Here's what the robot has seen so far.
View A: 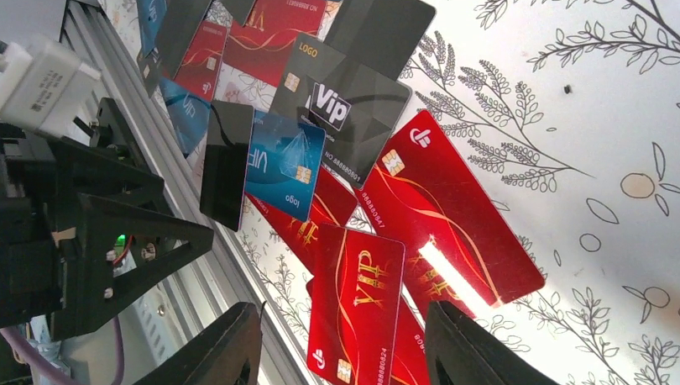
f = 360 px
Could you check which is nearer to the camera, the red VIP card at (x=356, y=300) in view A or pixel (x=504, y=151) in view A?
Pixel (x=504, y=151) in view A
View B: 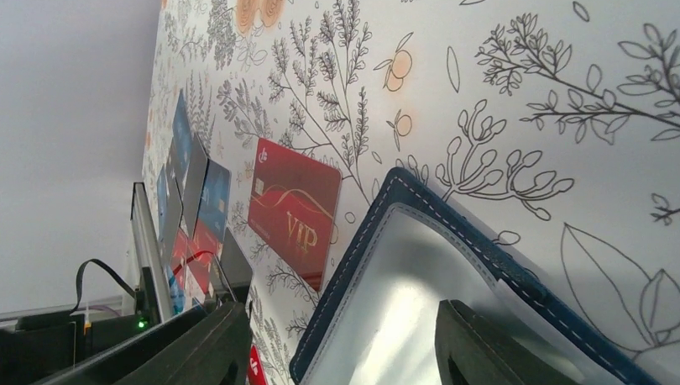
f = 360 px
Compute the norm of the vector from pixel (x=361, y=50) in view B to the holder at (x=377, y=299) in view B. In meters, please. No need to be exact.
0.09 m
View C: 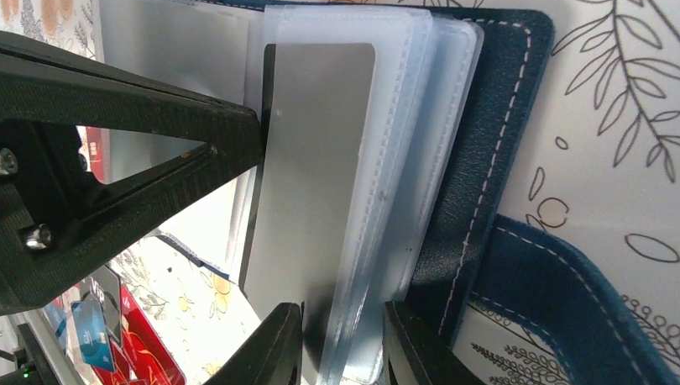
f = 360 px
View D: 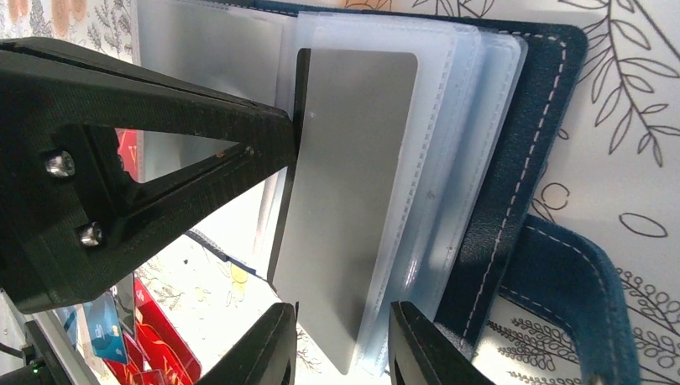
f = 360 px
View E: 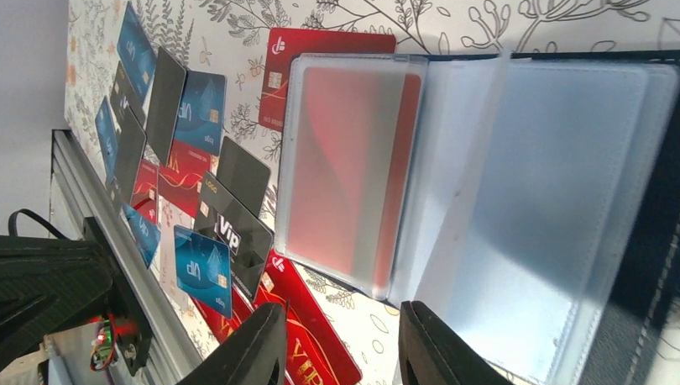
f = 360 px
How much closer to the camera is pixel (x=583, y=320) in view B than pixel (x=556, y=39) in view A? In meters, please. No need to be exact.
0.05 m
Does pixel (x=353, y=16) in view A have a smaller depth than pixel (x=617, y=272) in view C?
No
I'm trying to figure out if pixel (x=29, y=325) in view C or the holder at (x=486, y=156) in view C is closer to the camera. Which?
The holder at (x=486, y=156) in view C
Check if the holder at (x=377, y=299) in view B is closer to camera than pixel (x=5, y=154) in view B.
Yes
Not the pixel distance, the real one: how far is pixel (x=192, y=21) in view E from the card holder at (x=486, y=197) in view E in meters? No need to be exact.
0.24 m
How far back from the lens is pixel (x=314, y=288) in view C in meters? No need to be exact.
0.10 m
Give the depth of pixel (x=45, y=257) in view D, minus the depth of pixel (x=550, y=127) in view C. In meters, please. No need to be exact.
0.02 m
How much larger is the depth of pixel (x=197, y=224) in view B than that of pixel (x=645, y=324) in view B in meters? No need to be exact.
0.25 m
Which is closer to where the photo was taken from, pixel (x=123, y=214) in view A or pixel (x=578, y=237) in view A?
Pixel (x=578, y=237) in view A
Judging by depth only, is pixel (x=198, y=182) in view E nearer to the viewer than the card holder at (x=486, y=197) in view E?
No
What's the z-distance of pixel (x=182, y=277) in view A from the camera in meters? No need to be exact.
0.29 m
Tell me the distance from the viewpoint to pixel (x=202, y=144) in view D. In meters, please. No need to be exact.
0.15 m
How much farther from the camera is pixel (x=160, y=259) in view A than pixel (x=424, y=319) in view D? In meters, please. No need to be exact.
0.12 m
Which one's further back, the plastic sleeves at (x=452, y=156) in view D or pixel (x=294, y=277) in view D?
Pixel (x=294, y=277) in view D
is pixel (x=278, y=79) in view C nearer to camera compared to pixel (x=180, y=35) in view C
Yes
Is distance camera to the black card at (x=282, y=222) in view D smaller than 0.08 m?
No
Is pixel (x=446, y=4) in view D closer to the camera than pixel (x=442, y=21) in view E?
Yes
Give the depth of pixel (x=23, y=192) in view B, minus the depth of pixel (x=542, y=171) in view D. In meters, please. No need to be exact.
0.48 m
